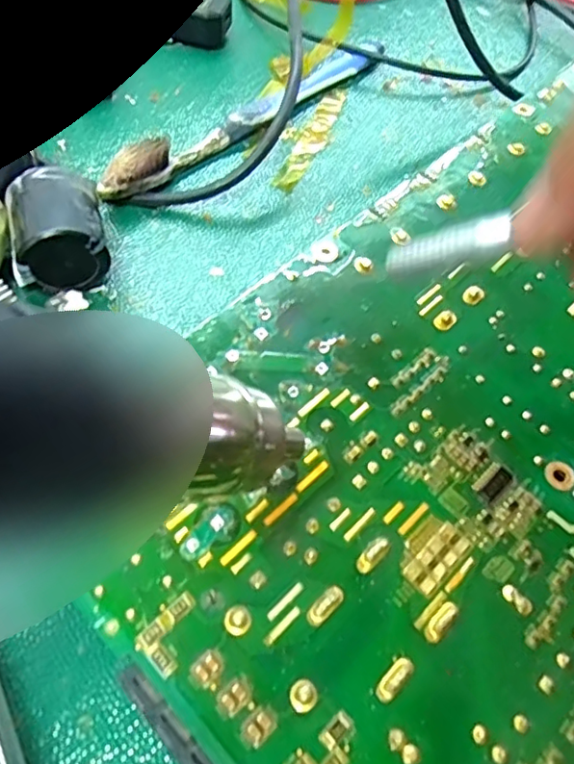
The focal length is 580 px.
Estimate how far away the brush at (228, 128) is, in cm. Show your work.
Edge pixels: (102, 200), (383, 46)
Physical size parallel to the image plane ≈ 14.2 cm
Size in pixels = sqrt((383 - 102)^2 + (200 - 46)^2) = 320 px
Distance = focal length * physical size / size in pixels = 580 * 14.2 / 320 = 25.7 cm
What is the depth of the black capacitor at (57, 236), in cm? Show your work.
Edge pixels: (54, 165), (54, 292)
Physical size parallel to the image plane ≈ 4.4 cm
Size in pixels = 292 - 165 = 127 px
Distance = focal length * physical size / size in pixels = 580 * 4.4 / 127 = 20.1 cm
